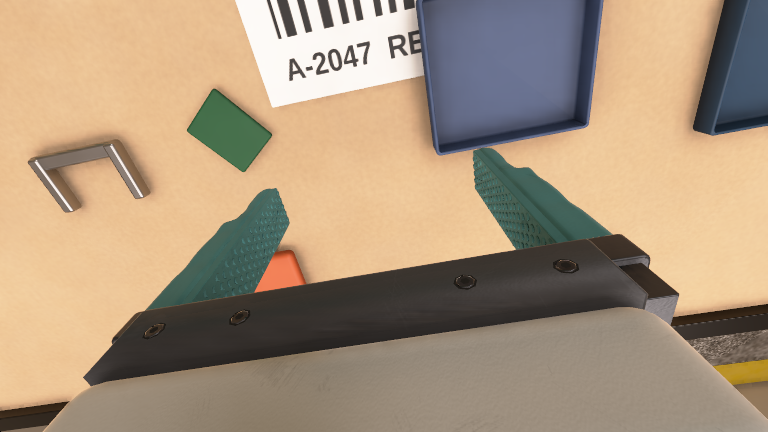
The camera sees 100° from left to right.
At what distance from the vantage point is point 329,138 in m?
0.299

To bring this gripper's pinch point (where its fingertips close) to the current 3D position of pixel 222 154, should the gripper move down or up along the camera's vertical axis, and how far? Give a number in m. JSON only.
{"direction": "up", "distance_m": 0.041}

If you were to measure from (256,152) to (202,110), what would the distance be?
55 millimetres

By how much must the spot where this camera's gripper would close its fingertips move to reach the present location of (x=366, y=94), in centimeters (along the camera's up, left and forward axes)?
(9.0, 1.1, 9.6)

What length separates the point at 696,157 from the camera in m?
0.309

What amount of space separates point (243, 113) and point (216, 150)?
46mm

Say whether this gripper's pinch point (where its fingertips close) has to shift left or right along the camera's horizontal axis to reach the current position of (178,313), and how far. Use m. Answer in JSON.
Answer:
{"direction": "left", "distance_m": 0.046}

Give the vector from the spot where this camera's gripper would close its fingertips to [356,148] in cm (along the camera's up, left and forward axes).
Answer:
(4.8, 2.2, 11.8)

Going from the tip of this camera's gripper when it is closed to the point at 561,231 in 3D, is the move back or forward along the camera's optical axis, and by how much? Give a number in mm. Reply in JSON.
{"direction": "back", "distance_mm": 90}

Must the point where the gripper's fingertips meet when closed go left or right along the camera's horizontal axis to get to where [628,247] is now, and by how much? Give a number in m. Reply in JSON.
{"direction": "right", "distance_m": 0.066}

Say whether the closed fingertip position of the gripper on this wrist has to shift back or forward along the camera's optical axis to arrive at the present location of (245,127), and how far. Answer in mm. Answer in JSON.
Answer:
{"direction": "forward", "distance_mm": 104}

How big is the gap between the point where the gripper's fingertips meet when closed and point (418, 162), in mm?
135

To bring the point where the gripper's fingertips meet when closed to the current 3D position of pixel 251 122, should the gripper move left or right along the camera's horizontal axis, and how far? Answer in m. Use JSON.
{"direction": "left", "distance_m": 0.114}

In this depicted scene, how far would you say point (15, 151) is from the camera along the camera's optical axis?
30.3 cm

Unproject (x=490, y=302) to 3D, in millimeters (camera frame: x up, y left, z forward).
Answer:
(-17, -20, 62)

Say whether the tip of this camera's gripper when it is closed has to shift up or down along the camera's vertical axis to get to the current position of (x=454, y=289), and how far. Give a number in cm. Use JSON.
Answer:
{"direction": "down", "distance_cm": 3.1}

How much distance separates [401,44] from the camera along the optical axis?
261mm

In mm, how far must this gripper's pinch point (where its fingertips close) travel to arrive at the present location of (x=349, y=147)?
130

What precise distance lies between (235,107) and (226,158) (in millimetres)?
49

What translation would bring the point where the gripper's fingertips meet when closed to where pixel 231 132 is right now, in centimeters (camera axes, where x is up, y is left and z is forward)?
(5.9, 13.3, 10.6)
